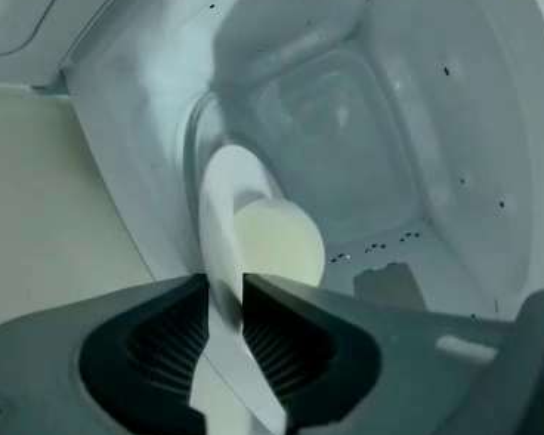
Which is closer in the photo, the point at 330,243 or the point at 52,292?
the point at 52,292

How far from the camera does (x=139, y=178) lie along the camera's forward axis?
0.094 metres

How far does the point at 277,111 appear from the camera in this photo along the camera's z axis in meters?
0.309

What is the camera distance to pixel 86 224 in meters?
0.098

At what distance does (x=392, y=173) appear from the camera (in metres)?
0.315

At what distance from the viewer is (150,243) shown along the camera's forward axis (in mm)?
108

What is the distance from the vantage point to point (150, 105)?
100 mm

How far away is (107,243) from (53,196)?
4.0cm

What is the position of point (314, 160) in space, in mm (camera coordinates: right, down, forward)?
(65, -84, 330)

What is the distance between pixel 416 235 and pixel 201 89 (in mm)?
337

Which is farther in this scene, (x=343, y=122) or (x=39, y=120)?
(x=343, y=122)

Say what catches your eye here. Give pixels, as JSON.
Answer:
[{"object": "white plate", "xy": [226, 222]}]

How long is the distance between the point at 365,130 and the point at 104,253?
0.332 m

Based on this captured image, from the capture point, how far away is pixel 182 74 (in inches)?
5.06

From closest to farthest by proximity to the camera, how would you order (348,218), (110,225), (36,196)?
(36,196), (110,225), (348,218)

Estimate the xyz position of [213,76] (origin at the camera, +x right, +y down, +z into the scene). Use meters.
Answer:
(-0.051, -0.130, 0.174)

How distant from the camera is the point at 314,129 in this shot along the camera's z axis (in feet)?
1.027

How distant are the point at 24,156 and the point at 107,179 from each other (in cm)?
4.6
